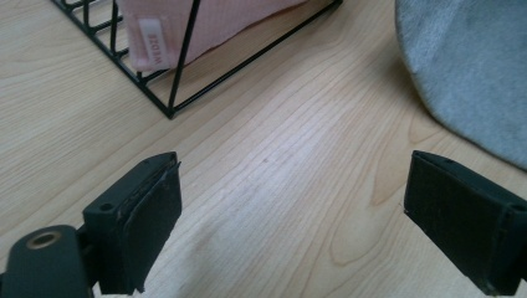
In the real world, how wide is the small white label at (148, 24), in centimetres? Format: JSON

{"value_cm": 1.1}

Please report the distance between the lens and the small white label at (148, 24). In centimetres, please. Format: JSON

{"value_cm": 13.8}

